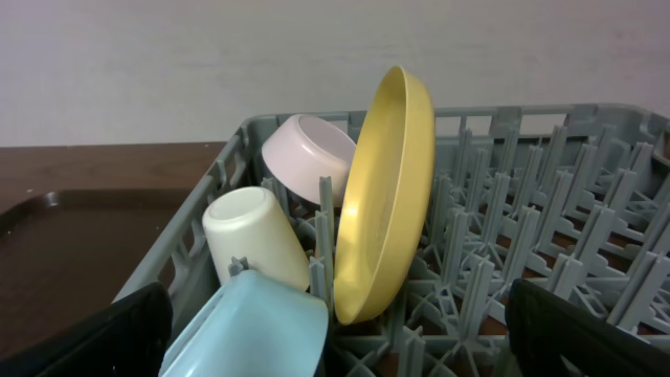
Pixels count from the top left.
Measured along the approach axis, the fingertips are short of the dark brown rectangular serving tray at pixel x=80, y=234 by 271 mm.
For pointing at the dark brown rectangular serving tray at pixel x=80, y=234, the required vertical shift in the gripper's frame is down.
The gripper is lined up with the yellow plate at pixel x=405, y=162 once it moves 35 mm right and 13 mm up.
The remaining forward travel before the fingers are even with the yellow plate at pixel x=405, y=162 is 83 mm.
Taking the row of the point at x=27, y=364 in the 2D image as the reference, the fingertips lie above it.
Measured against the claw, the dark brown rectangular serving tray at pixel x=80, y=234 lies left.
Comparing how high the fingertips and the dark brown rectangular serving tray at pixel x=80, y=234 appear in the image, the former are lower.
